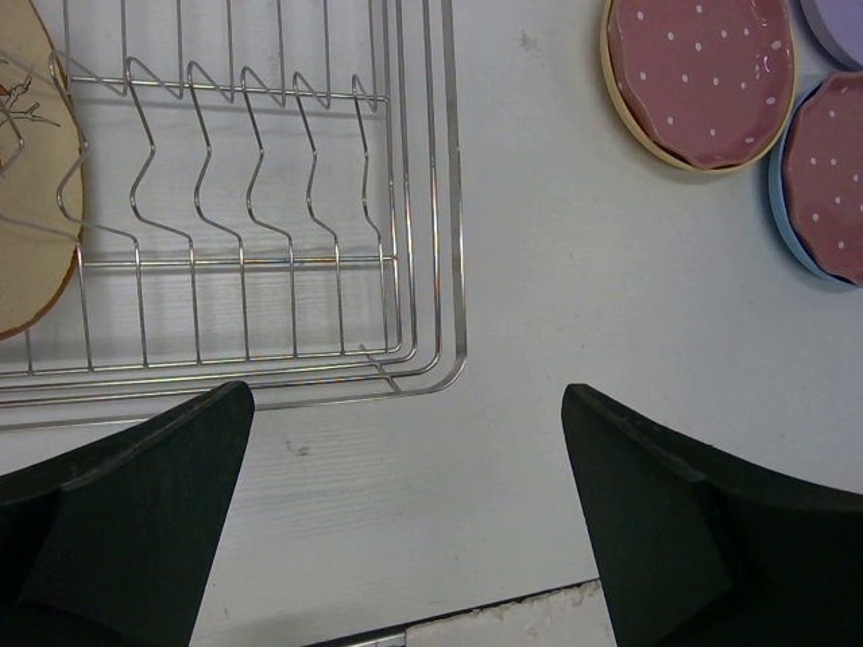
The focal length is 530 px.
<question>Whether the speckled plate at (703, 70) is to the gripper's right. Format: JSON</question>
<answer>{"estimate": true}</answer>
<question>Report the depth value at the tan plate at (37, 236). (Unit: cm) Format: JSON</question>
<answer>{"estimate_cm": 29.2}</answer>
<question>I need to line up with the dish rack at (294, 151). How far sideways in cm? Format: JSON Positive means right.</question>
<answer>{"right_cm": -8.6}</answer>
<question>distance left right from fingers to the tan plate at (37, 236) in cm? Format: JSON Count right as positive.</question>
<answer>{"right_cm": -21.3}</answer>
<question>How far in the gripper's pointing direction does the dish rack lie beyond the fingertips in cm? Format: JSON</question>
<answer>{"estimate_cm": 24.3}</answer>
